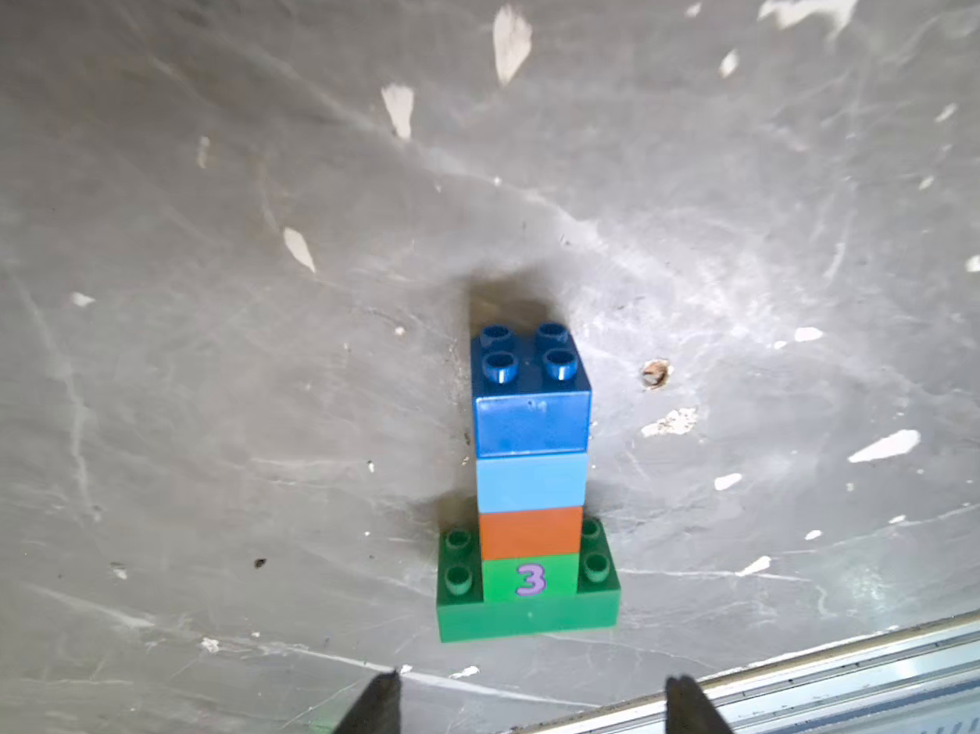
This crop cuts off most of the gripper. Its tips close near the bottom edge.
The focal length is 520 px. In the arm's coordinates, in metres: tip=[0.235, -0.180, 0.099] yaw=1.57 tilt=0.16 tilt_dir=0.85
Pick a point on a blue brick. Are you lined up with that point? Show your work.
Blue brick: at (533, 409)
Spot straight below the gripper: (497, 472)
Offset right in the image ≈ 0.010 m
Offset up in the image ≈ 0.019 m
Image right, in the arm's axes = (cos(yaw), sin(yaw)) = (cos(1.57), sin(1.57)) = (0.001, 1.000)
Image up, in the arm's axes = (-sin(yaw), cos(yaw)) = (-1.000, 0.001)
Move = offset right * image right + offset up * image up = 0.010 * (0.001, 1.000) + 0.019 * (-1.000, 0.001) = (-0.019, 0.010) m
Goal = tip + move = (0.235, -0.180) + (-0.019, 0.010) = (0.216, -0.170) m
Distance to move = sqrt((-0.019)^2 + 0.010^2) = 0.021 m
Lined up (within 0.02 m)? 0.021 >= 0.02, so no
